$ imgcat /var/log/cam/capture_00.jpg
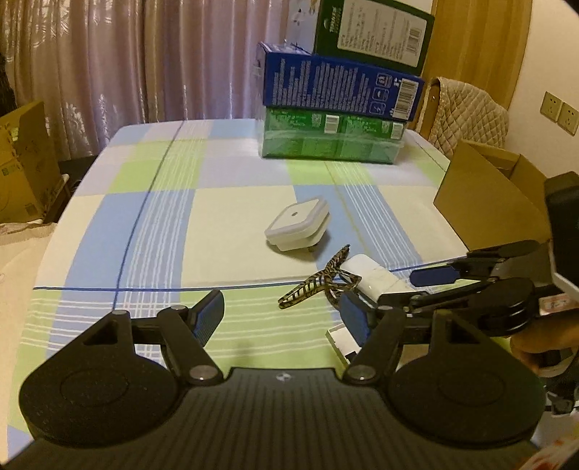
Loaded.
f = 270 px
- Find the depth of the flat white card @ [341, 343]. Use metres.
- 0.222 metres.
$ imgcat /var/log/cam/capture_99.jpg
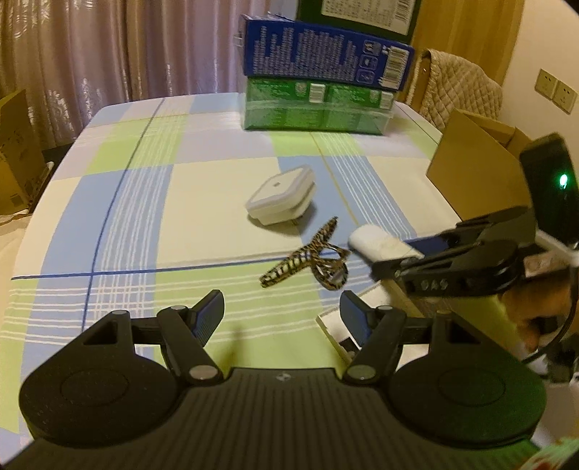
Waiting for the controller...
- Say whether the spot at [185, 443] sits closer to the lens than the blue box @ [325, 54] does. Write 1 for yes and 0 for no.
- 1
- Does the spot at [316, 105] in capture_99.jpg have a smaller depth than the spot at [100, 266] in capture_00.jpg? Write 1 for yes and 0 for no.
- 0
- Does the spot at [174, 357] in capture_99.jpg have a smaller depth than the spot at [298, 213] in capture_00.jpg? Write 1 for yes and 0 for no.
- 1
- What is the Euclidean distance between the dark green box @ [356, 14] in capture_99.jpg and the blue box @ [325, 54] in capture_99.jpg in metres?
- 0.086 metres.
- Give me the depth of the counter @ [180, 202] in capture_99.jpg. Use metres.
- 0.298 metres.
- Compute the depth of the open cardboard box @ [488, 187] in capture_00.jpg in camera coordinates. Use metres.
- 0.289 metres.
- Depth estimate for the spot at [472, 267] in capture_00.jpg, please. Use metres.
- 0.199 metres.
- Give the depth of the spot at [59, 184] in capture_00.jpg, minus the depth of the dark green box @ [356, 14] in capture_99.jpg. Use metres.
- 0.553 metres.
